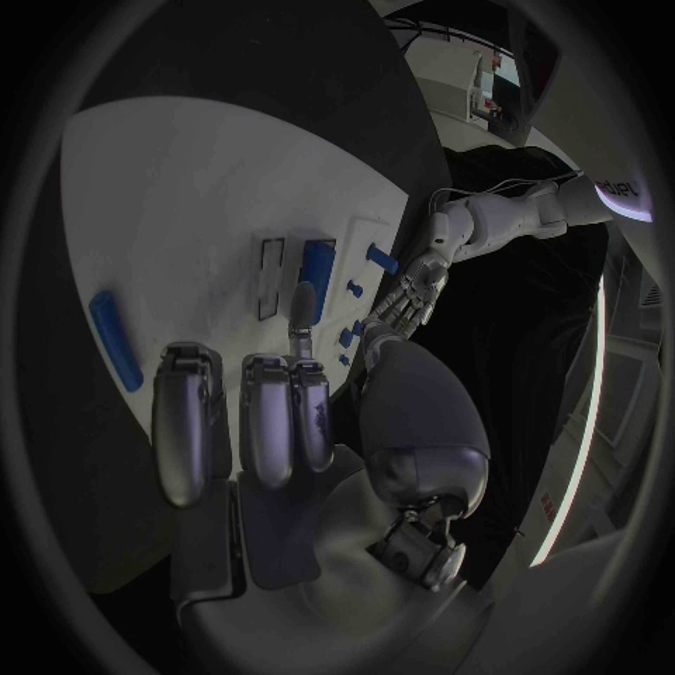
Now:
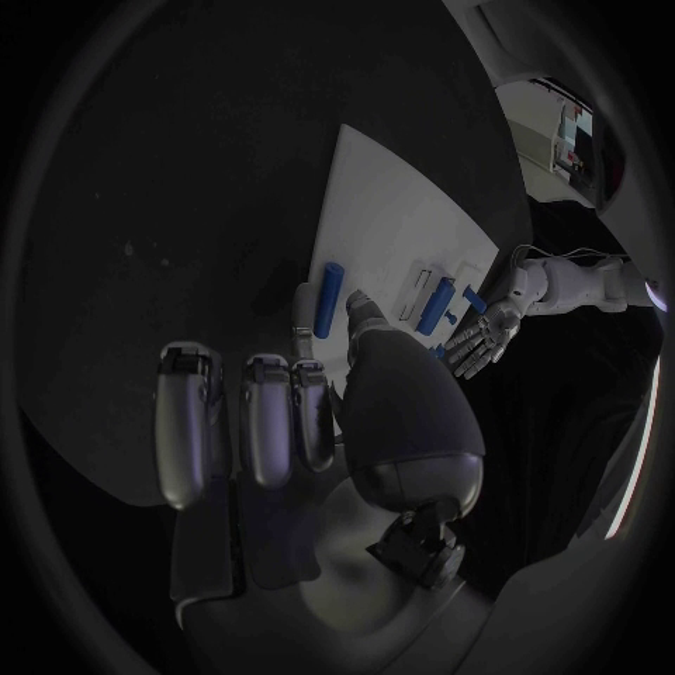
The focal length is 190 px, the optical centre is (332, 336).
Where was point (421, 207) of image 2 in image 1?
[238, 153]
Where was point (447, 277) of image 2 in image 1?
[323, 240]
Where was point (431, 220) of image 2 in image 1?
[267, 167]
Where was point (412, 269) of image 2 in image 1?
[256, 245]
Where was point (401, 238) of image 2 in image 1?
[214, 209]
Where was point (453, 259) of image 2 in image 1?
[336, 215]
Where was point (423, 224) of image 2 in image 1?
[254, 176]
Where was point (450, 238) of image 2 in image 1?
[319, 186]
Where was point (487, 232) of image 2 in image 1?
[385, 175]
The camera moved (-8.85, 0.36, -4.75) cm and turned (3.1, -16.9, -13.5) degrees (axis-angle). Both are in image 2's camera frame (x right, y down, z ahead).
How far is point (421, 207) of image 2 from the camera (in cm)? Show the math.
In image 1: (238, 153)
Lens distortion: too large to triangulate
Depth ≈ 14.8 cm
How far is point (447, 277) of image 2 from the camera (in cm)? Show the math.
In image 1: (323, 240)
Lens distortion: too large to triangulate
Depth ≈ 20.4 cm
